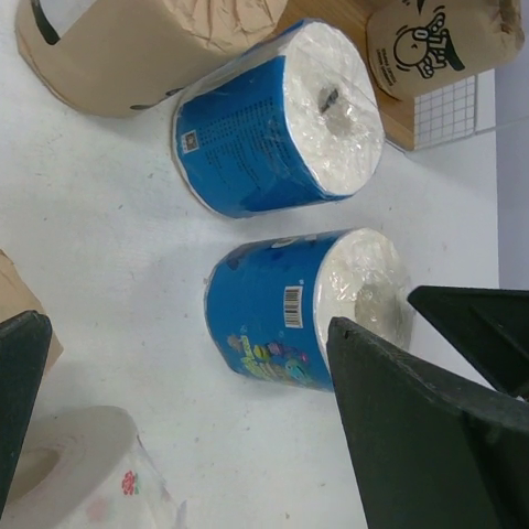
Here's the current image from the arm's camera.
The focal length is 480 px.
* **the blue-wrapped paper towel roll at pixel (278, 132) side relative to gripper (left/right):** right
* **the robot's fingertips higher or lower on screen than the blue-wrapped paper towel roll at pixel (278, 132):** lower
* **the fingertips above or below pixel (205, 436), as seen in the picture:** above
